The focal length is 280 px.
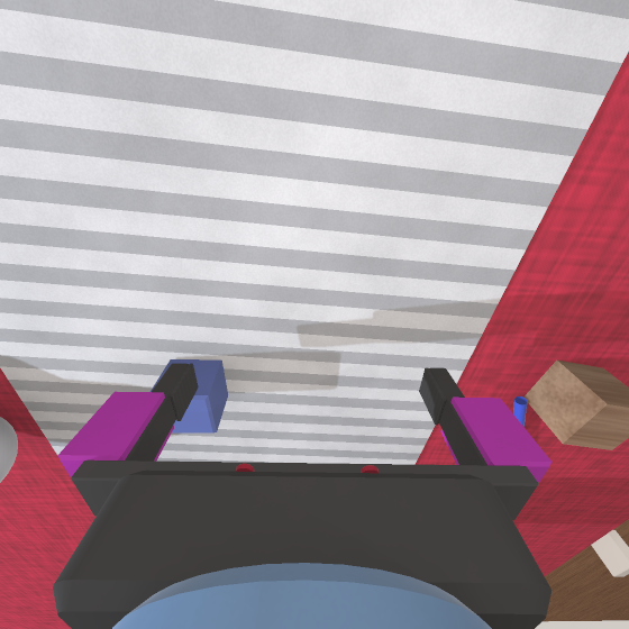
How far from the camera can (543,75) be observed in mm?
93

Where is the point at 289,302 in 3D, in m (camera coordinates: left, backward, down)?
(0.012, -0.137, -0.006)

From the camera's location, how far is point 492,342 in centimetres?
15.5

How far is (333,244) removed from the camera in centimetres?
12.2

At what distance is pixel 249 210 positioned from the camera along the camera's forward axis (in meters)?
0.114

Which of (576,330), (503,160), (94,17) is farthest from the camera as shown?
(576,330)

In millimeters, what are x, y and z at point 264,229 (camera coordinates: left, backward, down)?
(21, -118, -36)

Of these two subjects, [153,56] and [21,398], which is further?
[21,398]

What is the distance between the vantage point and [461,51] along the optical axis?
0.089m

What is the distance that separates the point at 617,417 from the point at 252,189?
207 mm

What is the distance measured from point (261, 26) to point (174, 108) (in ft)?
0.123

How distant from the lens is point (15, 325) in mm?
140

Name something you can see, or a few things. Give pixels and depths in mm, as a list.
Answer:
- cube [203, 397]: 132 mm
- block [582, 404]: 146 mm

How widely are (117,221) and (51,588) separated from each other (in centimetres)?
50.6

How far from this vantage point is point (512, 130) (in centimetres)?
10.1

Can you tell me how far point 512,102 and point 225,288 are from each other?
0.132m

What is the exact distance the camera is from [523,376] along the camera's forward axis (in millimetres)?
169

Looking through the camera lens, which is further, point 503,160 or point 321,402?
point 321,402
